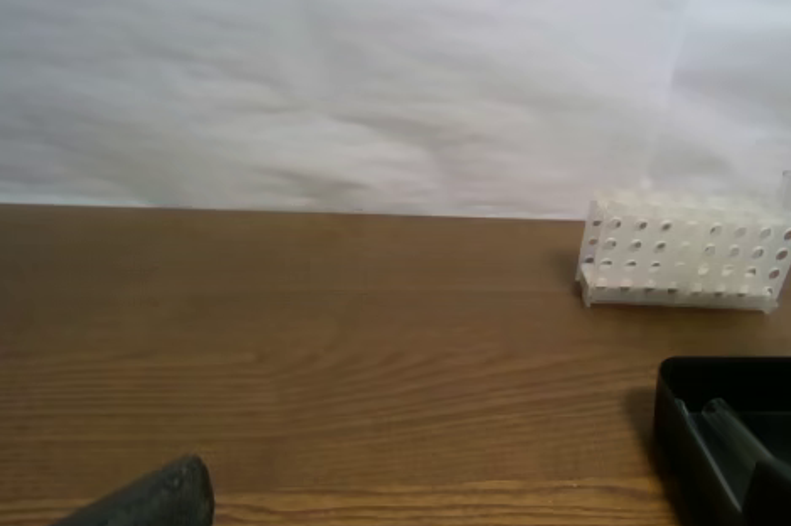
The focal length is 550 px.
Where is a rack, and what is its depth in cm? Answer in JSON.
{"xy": [688, 252], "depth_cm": 47.6}
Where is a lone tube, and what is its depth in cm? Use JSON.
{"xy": [790, 187], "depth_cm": 66.4}
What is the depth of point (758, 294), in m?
0.502
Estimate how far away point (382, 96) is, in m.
0.560
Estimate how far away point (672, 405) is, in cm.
33.0
